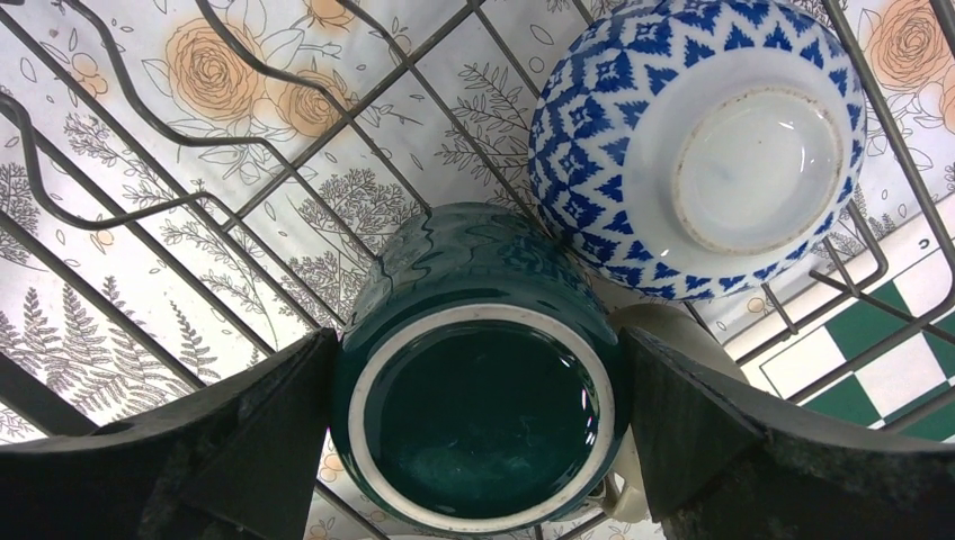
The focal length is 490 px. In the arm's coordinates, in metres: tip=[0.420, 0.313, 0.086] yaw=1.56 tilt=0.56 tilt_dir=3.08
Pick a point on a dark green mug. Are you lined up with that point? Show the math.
Dark green mug: pixel (482, 405)
Spot straight below the gripper: (479, 335)
Offset right in the image ≈ 0.000 m
Offset up in the image ≈ -0.006 m
Image right, in the arm's axes = (cos(yaw), sin(yaw)) = (cos(1.56), sin(1.56)) = (0.011, 1.000)
Image up, in the arm's axes = (-sin(yaw), cos(yaw)) = (-1.000, 0.011)
Move = offset right * image right + offset up * image up = 0.000 * (0.011, 1.000) + (-0.006) * (-1.000, 0.011) = (0.006, 0.000) m
Goal = tip + move = (0.420, 0.313) + (0.006, 0.000) = (0.426, 0.313) m
Distance to move = sqrt(0.006^2 + 0.000^2) = 0.006 m
Lined up (within 0.02 m)? 0.006 < 0.02, so yes
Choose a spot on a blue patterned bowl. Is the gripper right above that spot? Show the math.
Blue patterned bowl: pixel (697, 134)
Spot straight below the gripper: (479, 335)
Offset right in the image ≈ 0.060 m
Offset up in the image ≈ 0.060 m
Image right, in the arm's axes = (cos(yaw), sin(yaw)) = (cos(1.56), sin(1.56)) = (0.011, 1.000)
Image up, in the arm's axes = (-sin(yaw), cos(yaw)) = (-1.000, 0.011)
Move = offset right * image right + offset up * image up = 0.060 * (0.011, 1.000) + 0.060 * (-1.000, 0.011) = (-0.059, 0.061) m
Goal = tip + move = (0.420, 0.313) + (-0.059, 0.061) = (0.361, 0.374) m
Distance to move = sqrt((-0.059)^2 + 0.061^2) = 0.085 m
Lined up (within 0.02 m)? 0.085 >= 0.02, so no
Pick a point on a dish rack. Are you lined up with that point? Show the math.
Dish rack: pixel (850, 287)
Spot straight below the gripper: (479, 335)
Offset right in the image ≈ 0.163 m
Offset up in the image ≈ -0.007 m (measured in the arm's xy plane; from this camera angle, the point appears above the landing spot)
Image right, in the arm's axes = (cos(yaw), sin(yaw)) = (cos(1.56), sin(1.56)) = (0.011, 1.000)
Image up, in the arm's axes = (-sin(yaw), cos(yaw)) = (-1.000, 0.011)
Move = offset right * image right + offset up * image up = 0.163 * (0.011, 1.000) + (-0.007) * (-1.000, 0.011) = (0.009, 0.163) m
Goal = tip + move = (0.420, 0.313) + (0.009, 0.163) = (0.429, 0.476) m
Distance to move = sqrt(0.009^2 + 0.163^2) = 0.163 m
Lined up (within 0.02 m)? 0.163 >= 0.02, so no
